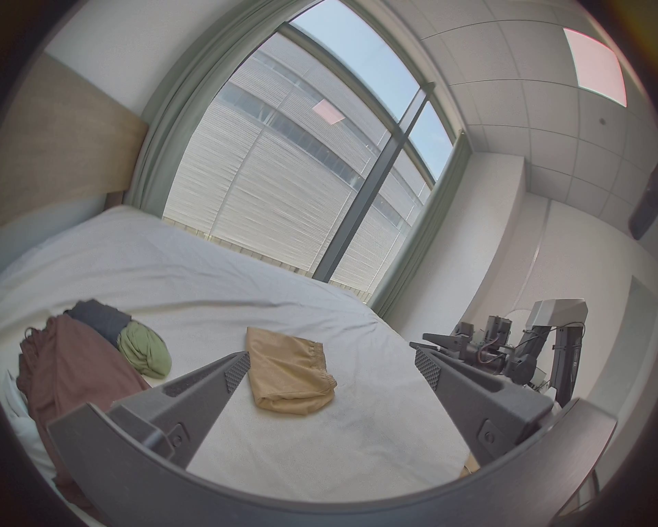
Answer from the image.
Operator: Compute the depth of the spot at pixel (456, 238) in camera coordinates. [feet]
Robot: around 6.0 feet
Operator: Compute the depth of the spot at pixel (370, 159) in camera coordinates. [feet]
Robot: around 4.9 feet
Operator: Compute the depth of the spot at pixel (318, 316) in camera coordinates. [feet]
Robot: around 2.9 feet
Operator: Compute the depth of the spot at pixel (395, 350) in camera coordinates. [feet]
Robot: around 3.1 feet
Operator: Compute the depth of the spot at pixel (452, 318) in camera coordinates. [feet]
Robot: around 5.4 feet
